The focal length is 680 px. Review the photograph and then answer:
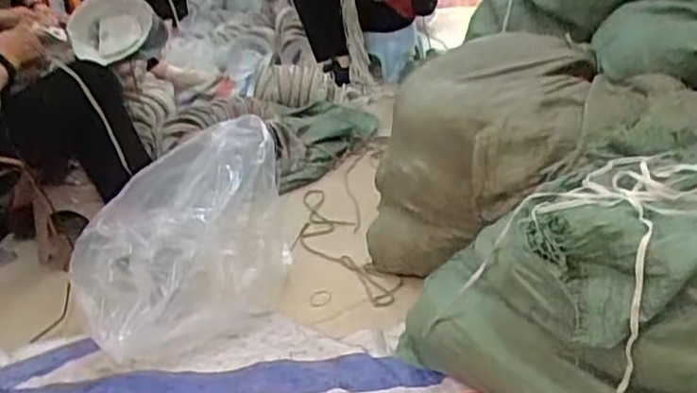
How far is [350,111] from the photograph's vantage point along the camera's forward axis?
7.494ft

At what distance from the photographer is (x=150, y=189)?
4.136 feet

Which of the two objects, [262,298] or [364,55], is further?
[364,55]

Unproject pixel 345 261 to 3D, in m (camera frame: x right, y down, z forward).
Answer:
(-0.007, 0.142, 1.494)

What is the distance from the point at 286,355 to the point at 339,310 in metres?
0.163

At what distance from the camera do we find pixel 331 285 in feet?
4.635

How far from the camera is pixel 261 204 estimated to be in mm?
1481

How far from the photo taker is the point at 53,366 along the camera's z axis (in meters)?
1.236

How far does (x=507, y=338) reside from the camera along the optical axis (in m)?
0.964

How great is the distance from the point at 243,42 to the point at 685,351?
201.5 centimetres

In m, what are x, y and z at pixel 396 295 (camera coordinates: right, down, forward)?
(0.096, 0.198, 1.364)

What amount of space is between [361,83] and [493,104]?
1.268 metres

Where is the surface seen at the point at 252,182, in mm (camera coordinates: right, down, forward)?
(-186, -27, 1319)

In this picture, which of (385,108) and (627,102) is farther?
(385,108)

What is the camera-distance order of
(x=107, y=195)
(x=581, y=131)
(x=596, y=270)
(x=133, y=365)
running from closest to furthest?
1. (x=596, y=270)
2. (x=581, y=131)
3. (x=133, y=365)
4. (x=107, y=195)

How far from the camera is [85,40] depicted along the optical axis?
4.950ft

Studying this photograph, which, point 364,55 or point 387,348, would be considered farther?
point 364,55

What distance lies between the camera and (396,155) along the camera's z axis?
131.5cm

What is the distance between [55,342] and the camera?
4.194 ft

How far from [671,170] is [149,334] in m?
0.894

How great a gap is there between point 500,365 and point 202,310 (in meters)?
0.557

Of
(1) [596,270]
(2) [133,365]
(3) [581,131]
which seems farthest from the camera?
(2) [133,365]

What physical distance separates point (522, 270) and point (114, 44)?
1.125 meters
